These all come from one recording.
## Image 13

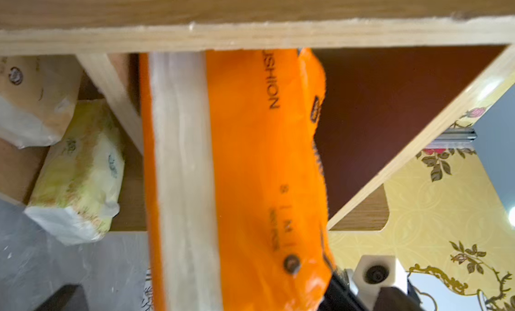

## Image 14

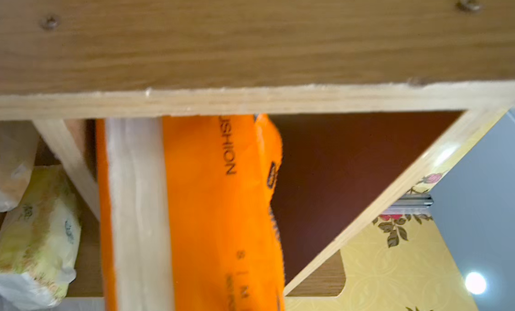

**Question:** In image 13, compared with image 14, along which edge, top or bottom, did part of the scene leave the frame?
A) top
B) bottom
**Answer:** A) top

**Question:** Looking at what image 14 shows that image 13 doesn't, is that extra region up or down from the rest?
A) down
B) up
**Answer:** B) up

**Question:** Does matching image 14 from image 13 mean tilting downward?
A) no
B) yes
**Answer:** A) no

